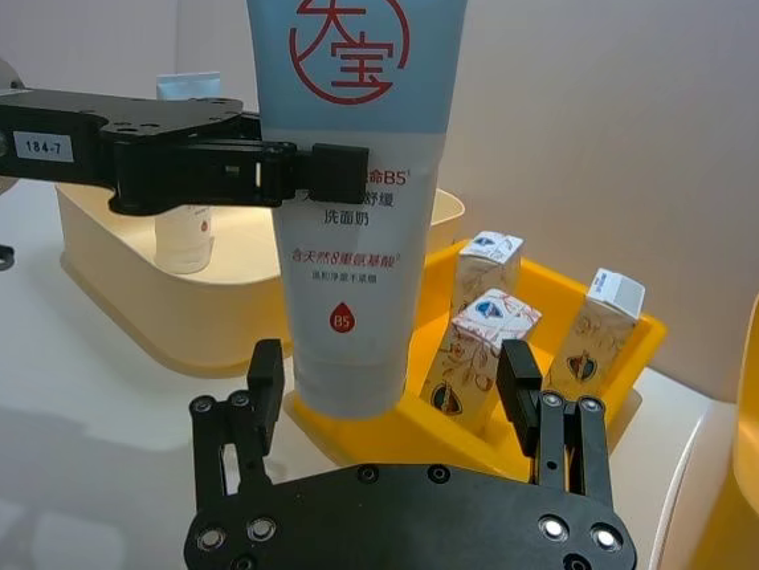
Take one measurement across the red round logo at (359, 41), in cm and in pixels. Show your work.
Physical span ≈ 3.2 cm
Opposite edges: (289, 41), (408, 41)
Span in the image = 408 - 289 = 119 px
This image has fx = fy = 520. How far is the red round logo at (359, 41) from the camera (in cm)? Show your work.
Depth = focal length · physical span / span in the image = 520 · 3.2 / 119 = 14.0 cm
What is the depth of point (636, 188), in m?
0.450
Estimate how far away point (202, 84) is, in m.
0.434
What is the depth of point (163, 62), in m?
0.839
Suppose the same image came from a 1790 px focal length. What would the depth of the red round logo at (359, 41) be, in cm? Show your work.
Depth = focal length · physical span / span in the image = 1790 · 3.2 / 119 = 48.1 cm
